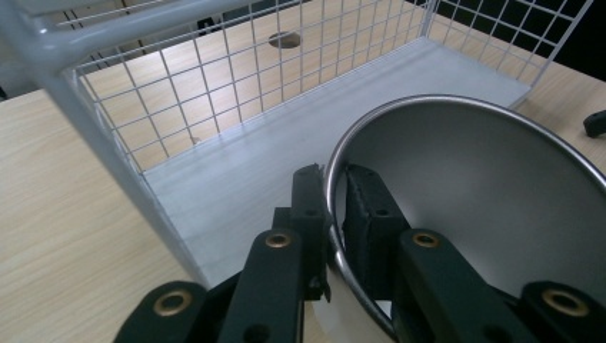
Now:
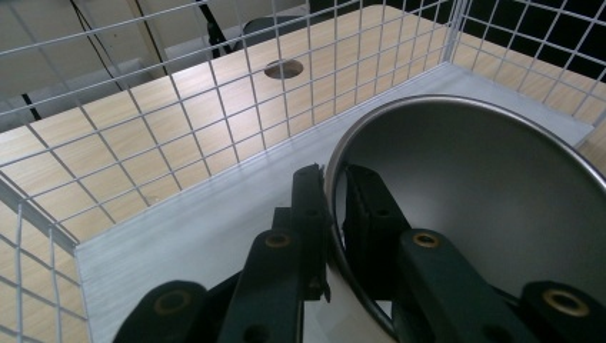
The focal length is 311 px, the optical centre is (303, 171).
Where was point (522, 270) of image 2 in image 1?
[480, 170]
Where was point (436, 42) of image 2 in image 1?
[413, 20]
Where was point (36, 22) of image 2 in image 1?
out of view
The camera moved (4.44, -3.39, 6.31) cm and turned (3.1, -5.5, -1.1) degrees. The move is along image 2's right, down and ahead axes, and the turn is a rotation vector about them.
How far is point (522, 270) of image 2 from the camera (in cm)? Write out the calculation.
Match in image 1: (480, 170)
Lens distortion: small
Without the rotation = (480, 170) rotated by (-3.1, 5.5, 1.1) degrees = (522, 191)
Shift in y = 191 - 270 = -79 px
Pixels from centre = 191 - 171 = 20 px
Depth = (focal length · move down - pixels from centre · move ahead) / shift = (311 · (-3.39) - 20 · 6.31) / (-79) = (-1054.29 - 126.2) / (-79) = -1180.49 / (-79) = 14.9 cm
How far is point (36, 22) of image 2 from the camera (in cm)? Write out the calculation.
Match in image 1: out of view, so can't triangulate
Estimated depth ≈ 122.7 cm
